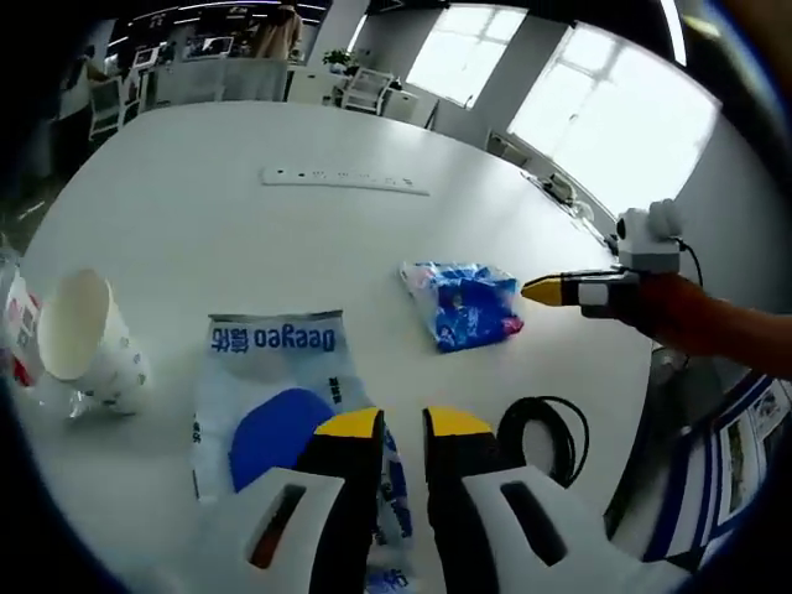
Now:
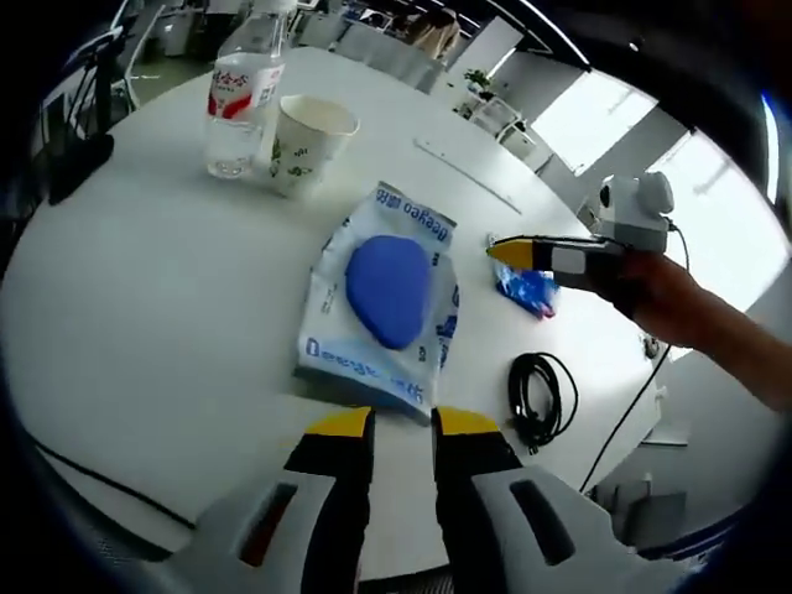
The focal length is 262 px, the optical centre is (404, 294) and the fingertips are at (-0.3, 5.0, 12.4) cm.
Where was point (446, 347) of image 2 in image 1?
[403, 509]
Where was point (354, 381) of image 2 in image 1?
out of view
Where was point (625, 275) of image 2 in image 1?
[645, 300]
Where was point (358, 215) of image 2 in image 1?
[204, 406]
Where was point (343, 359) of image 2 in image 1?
out of view
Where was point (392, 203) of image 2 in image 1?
[238, 343]
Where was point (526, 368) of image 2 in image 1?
[520, 420]
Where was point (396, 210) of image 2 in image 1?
[248, 352]
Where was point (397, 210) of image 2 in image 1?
[250, 351]
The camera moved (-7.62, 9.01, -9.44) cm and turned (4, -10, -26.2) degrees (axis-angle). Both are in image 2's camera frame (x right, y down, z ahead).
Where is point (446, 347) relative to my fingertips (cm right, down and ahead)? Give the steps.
Same point in image 1: (403, 509)
Lens distortion: too large to triangulate
Depth by eye ~ 21.1 cm
Right of the camera = (x - centre x) * depth / focal length = (446 - 404) * 21.1 / 262 = 3.4 cm
Down from the camera = (y - centre y) * depth / focal length = (347 - 294) * 21.1 / 262 = 4.3 cm
Offset = (right, down, depth) - fingertips = (3.4, 4.3, 21.1) - (-0.3, 5.0, 12.4) = (3.7, -0.7, 8.7) cm
If I closed now, would that point be between the fingertips? no
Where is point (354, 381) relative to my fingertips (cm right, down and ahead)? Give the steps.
Same point in image 1: out of view, so can't triangulate
Depth by eye ~ 14.2 cm
Right of the camera ~ -2.8 cm
Down from the camera ~ 5.0 cm
Offset = (right, down, depth) - fingertips = (-2.8, 5.0, 14.2) - (-0.3, 5.0, 12.4) = (-2.5, 0.0, 1.8) cm
If I closed now, would that point be between the fingertips? no
